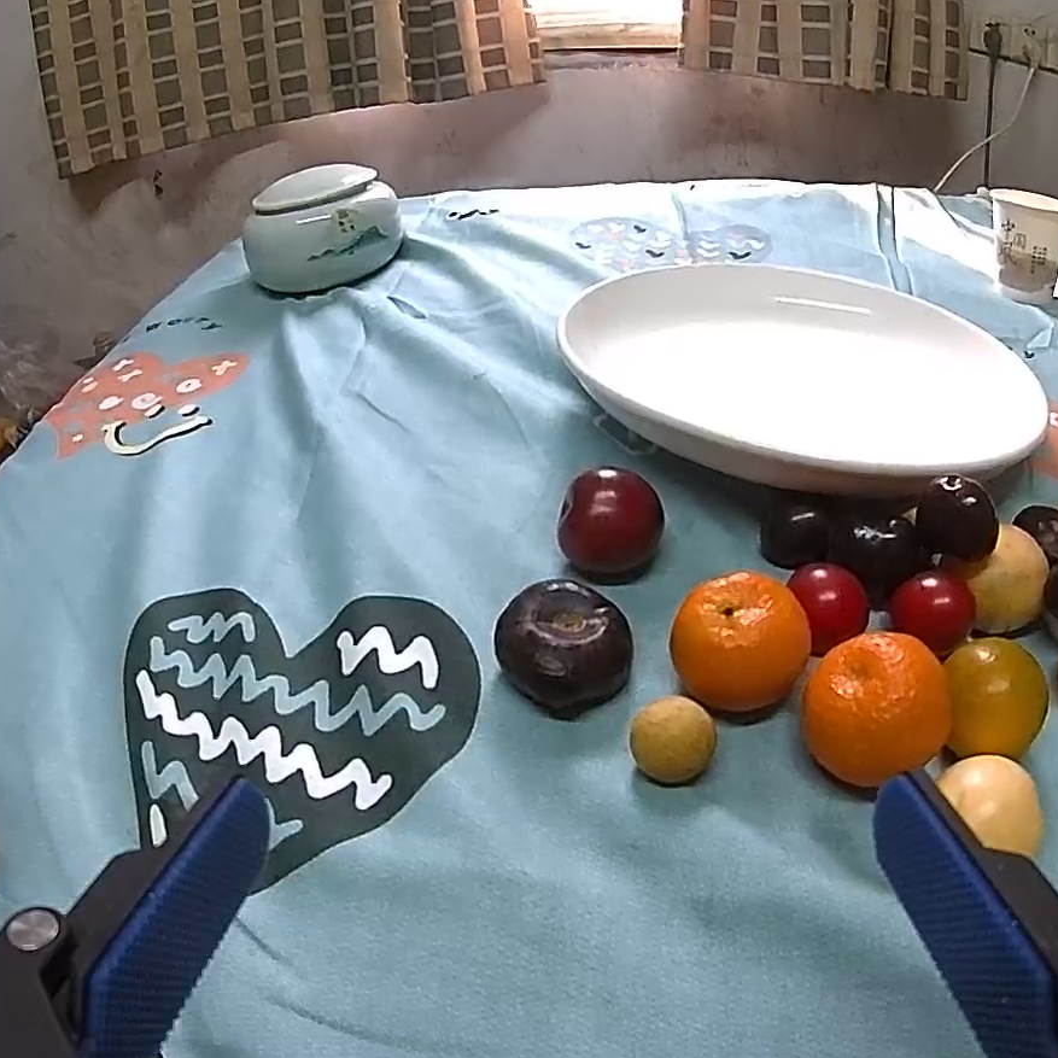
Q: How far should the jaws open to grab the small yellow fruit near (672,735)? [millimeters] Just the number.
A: 25
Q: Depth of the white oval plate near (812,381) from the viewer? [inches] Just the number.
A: 15.0
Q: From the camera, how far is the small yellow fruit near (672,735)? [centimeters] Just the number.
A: 20.6
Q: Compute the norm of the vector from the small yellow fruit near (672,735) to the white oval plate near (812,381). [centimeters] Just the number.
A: 25.0
